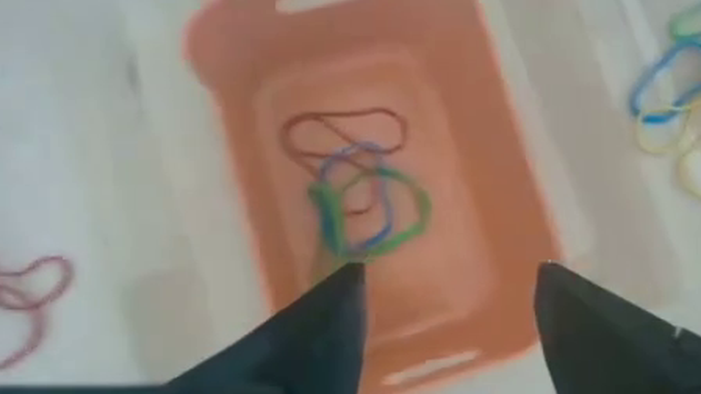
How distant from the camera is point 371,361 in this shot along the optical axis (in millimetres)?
283

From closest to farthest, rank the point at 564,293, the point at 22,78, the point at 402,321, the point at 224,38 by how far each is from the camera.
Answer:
the point at 564,293
the point at 224,38
the point at 402,321
the point at 22,78

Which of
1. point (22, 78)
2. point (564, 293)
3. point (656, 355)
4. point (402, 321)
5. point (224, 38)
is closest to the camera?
point (656, 355)

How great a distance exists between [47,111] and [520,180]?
277 mm

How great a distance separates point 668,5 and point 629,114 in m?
0.087

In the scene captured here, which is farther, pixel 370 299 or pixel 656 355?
pixel 370 299

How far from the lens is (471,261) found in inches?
11.74

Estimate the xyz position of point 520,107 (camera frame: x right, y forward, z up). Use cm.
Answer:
(10.9, 32.0, 5.8)

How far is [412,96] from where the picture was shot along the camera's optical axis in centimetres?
31.7

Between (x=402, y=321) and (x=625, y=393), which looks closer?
(x=625, y=393)

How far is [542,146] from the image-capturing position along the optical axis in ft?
1.036

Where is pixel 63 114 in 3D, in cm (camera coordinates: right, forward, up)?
(-17.0, 32.0, 4.9)

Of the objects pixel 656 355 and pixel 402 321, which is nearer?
pixel 656 355

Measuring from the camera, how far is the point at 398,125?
0.314m

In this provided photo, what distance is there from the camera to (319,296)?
0.091m

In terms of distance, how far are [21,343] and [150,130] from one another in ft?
0.455

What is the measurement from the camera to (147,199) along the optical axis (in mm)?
311

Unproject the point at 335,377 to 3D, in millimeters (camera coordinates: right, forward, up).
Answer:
(-2, 82, -29)

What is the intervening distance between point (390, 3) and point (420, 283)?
0.158m

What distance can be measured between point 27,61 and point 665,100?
40.3 centimetres

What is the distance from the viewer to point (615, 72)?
0.324 m

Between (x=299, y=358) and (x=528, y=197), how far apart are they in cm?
19.6

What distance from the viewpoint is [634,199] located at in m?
0.309
